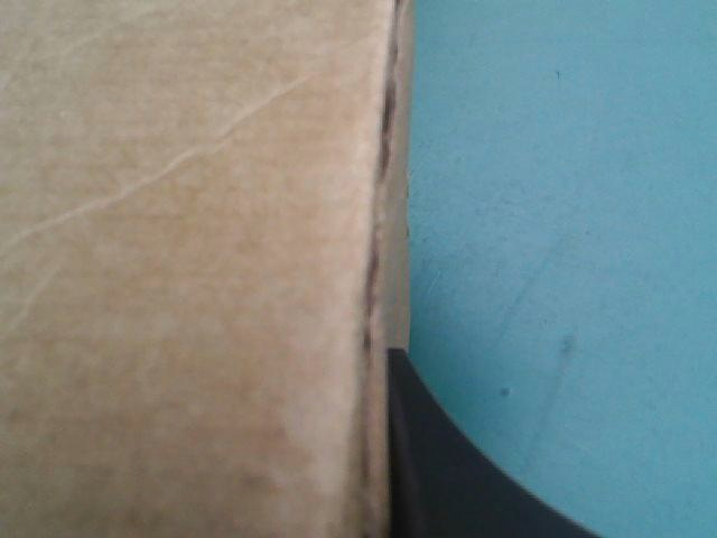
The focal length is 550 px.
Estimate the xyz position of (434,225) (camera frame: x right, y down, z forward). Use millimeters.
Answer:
(41, -9, 292)

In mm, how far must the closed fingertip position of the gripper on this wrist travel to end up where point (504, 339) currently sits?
173

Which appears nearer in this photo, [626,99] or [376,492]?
[376,492]

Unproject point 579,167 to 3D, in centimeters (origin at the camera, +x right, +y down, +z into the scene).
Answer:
(11.5, -3.9, 28.8)

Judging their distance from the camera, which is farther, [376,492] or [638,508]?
[638,508]

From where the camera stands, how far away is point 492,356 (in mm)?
277

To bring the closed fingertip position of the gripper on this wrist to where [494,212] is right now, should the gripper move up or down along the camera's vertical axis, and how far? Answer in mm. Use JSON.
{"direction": "up", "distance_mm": 48}

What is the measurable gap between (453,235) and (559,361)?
0.081 metres

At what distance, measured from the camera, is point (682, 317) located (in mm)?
269

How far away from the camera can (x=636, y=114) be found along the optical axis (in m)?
0.288

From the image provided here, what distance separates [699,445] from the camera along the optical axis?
0.259 metres

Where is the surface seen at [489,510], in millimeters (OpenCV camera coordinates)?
(15, 31, 65)

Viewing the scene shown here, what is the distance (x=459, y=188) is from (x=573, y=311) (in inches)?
3.29

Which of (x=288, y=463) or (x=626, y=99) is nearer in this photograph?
(x=288, y=463)

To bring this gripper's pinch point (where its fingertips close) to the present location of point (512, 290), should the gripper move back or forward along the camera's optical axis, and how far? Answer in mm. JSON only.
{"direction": "forward", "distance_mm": 159}

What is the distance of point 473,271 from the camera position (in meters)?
0.286

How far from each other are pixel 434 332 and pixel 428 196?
7.2 centimetres

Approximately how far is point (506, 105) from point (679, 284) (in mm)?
124

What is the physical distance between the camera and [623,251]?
0.911 ft

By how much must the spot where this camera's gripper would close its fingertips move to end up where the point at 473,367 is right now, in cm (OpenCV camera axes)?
(5.7, 3.0, 15.5)

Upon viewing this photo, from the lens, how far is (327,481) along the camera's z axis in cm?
7.0

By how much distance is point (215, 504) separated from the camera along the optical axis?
0.214 ft

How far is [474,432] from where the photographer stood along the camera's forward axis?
0.273m

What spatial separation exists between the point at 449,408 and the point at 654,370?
0.099 meters
